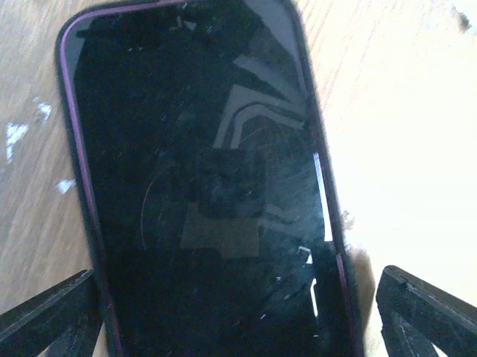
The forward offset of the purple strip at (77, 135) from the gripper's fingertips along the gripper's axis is 2.2cm.
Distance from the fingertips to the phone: 3.8cm.
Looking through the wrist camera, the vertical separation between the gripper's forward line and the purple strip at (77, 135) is 4.4cm up.
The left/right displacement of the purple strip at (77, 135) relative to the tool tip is 5.4cm left.
